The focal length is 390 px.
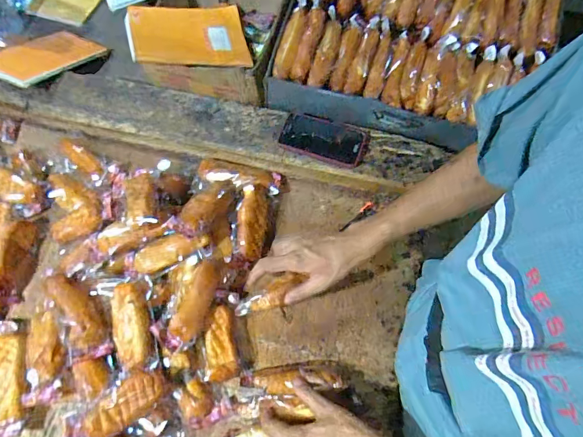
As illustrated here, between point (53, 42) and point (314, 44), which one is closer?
point (314, 44)

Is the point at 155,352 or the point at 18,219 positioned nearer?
the point at 155,352

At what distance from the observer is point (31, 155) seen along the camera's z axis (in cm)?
78.8

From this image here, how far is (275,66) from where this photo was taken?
0.66 m

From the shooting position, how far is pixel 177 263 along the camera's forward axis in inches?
24.80

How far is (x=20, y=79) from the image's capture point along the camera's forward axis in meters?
0.76

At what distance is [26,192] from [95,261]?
0.633ft

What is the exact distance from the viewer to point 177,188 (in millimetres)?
727

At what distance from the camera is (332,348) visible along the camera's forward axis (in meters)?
0.61

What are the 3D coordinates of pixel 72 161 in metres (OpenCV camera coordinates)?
(-0.438, -0.113, 0.773)

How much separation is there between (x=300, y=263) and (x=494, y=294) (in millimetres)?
273

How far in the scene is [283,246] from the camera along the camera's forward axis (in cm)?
58.4

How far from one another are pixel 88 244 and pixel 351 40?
0.56 m

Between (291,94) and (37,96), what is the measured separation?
1.703ft

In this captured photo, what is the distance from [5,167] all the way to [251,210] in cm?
48.6

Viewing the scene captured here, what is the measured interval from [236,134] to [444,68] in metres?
0.38

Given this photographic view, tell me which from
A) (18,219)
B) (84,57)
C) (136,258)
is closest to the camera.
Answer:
(136,258)

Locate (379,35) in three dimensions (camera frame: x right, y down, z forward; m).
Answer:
(0.153, -0.319, 0.673)

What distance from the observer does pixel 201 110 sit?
0.74 meters

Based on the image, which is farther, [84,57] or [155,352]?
[84,57]

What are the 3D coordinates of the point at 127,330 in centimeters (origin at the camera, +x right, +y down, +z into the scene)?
(-23.7, 16.2, 56.2)

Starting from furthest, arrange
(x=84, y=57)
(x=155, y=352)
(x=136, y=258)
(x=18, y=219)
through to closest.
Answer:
(x=84, y=57), (x=18, y=219), (x=136, y=258), (x=155, y=352)

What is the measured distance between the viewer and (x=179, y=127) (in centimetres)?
72.0
